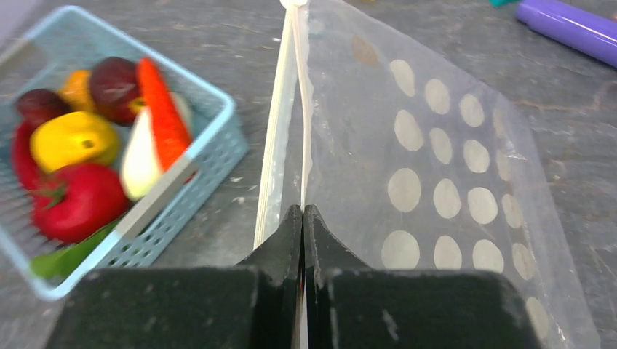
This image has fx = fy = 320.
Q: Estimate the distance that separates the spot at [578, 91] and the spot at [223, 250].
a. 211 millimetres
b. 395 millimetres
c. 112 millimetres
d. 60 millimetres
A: b. 395 millimetres
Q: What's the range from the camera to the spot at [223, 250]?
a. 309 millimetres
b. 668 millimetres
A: a. 309 millimetres
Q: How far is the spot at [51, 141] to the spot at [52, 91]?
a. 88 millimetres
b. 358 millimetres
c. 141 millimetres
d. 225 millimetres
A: a. 88 millimetres
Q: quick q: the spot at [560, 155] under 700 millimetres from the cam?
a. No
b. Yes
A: b. Yes
